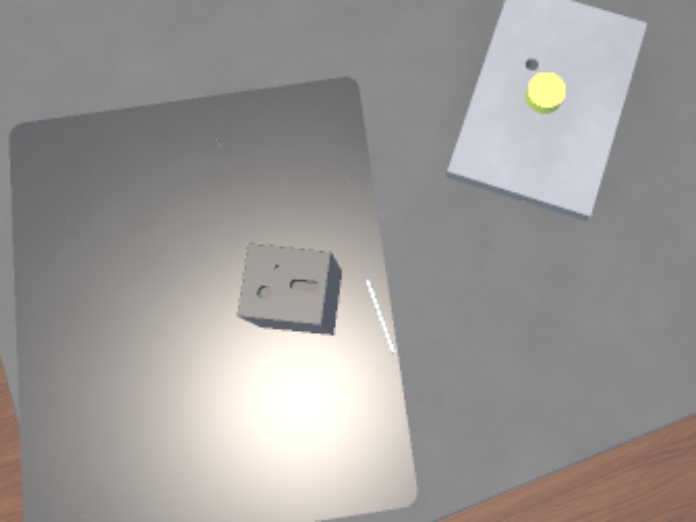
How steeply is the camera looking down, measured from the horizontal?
77°

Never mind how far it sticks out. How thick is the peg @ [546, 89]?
1.3 inches

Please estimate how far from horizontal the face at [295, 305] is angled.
0°

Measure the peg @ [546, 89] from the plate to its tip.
0.5 inches

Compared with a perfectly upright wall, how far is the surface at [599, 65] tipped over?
90°

